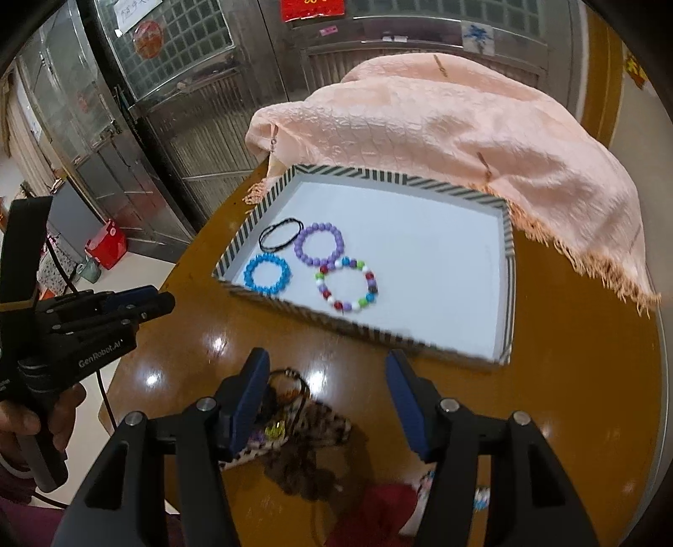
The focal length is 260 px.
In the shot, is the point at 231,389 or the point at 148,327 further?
the point at 148,327

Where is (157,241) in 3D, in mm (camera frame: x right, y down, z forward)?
(-1424, -389, 1824)

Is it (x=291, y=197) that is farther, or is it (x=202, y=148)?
(x=202, y=148)

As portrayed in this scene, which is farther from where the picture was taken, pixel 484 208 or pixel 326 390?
pixel 484 208

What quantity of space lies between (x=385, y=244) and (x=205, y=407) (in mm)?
277

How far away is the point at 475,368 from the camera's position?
0.21 meters

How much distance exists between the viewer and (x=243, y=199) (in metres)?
0.43

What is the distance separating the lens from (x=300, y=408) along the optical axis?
162mm

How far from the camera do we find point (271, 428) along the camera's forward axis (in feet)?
0.66

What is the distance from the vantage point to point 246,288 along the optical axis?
269mm

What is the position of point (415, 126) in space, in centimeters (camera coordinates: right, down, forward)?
(13.1, -23.4, 30.4)

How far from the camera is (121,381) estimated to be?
273 millimetres

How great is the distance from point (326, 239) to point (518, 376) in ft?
0.92

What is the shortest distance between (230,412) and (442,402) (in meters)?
0.07

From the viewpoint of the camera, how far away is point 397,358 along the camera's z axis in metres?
0.11

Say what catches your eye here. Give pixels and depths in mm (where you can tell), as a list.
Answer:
- purple bead bracelet (319, 248)
- striped-rim tray (370, 328): 221 mm
- multicolour bead bracelet (348, 286)
- blue bead bracelet (268, 272)
- peach fringed cloth (462, 139): 311 mm

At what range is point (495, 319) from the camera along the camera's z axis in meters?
0.23

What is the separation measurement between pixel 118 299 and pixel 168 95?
102.1 cm
